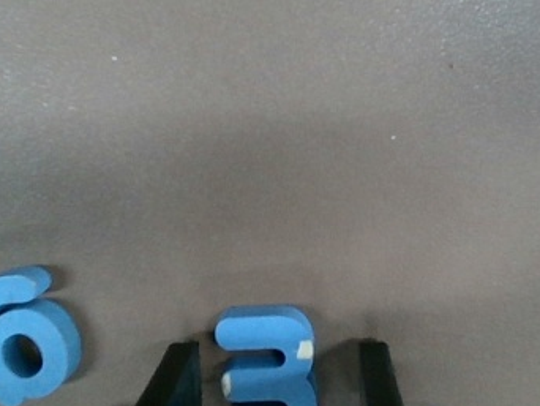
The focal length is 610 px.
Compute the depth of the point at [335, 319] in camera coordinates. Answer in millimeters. roughly 159 millimeters
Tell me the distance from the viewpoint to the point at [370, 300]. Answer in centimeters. roughly 15.7 centimeters
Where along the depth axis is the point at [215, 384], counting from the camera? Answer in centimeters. roughly 16.7 centimeters
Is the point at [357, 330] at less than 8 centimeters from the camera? no
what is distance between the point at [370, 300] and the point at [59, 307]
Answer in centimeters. roughly 8.0 centimeters
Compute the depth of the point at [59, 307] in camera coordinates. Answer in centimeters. roughly 16.5 centimeters
